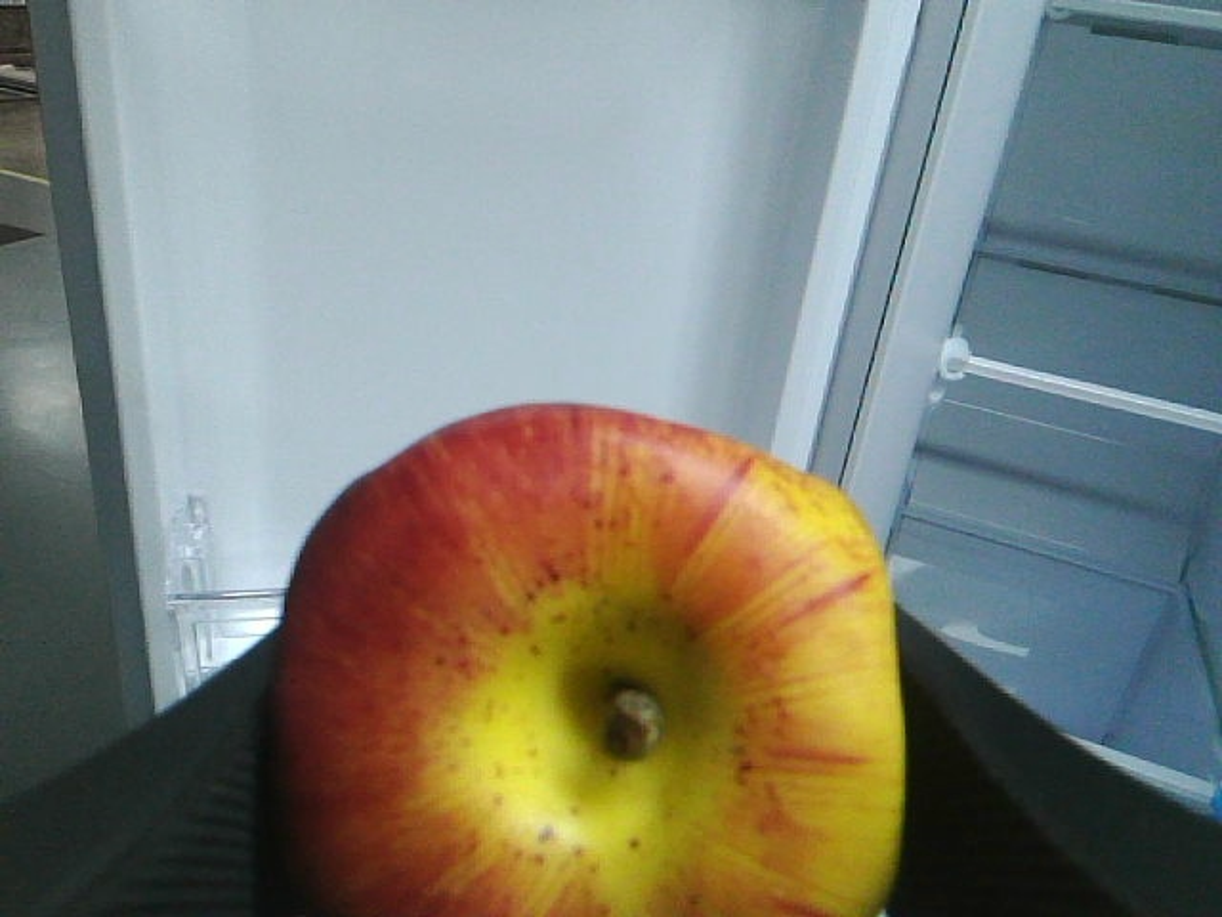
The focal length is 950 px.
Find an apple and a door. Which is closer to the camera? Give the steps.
Apple: pixel (594, 669), depth ≈ 8.9 cm
Door: pixel (461, 230), depth ≈ 41.9 cm
Compare the depths: 8.9 < 41.9
Answer: apple
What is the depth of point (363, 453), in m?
0.466
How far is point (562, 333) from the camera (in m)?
0.452
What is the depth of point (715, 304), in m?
0.450
